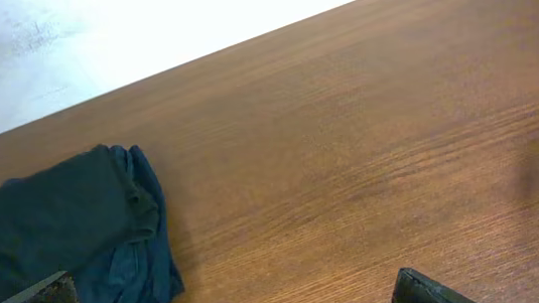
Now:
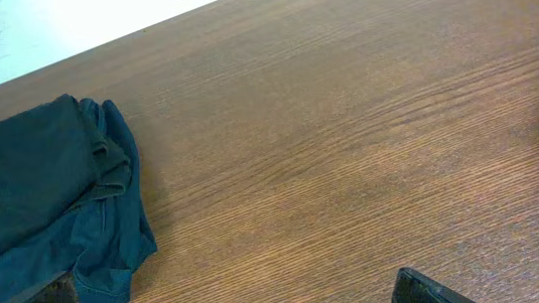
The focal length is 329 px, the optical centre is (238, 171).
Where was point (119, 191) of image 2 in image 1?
[149, 235]
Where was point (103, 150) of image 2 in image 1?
[135, 198]
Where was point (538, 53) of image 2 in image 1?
[518, 114]
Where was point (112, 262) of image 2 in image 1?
[147, 302]
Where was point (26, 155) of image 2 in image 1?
[69, 202]
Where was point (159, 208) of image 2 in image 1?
[184, 250]
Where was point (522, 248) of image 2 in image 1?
[502, 297]
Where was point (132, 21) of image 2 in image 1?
[152, 66]
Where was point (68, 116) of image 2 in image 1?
[103, 165]
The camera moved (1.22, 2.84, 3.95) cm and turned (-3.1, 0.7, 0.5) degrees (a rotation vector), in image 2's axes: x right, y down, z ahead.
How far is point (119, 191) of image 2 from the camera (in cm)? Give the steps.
Match in image 1: (149, 235)
Lens distortion: small
Without the rotation = (149, 235) rotated by (3.1, -0.7, -0.5) degrees = (146, 218)
Disparity in x = 146 - 119 = 27 px
Pixels from centre = 146 - 238 = -92 px
Depth = (focal length * move right - pixels from centre * move ahead) / disparity = (329 * 1.22 - (-92) * 3.95) / 27 = (401.38 - (-363.4)) / 27 = 764.78 / 27 = 28.3 cm
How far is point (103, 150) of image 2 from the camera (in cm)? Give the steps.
Match in image 1: (135, 198)
Lens distortion: small
Without the rotation = (135, 198) rotated by (3.1, -0.7, -0.5) degrees = (131, 181)
Disparity in y = 181 - 150 = 31 px
Pixels from centre = 181 - 171 = 10 px
Depth = (focal length * move down - pixels from centre * move ahead) / disparity = (329 * 2.84 - 10 * 3.95) / 31 = (934.36 - 39.5) / 31 = 894.86 / 31 = 28.9 cm
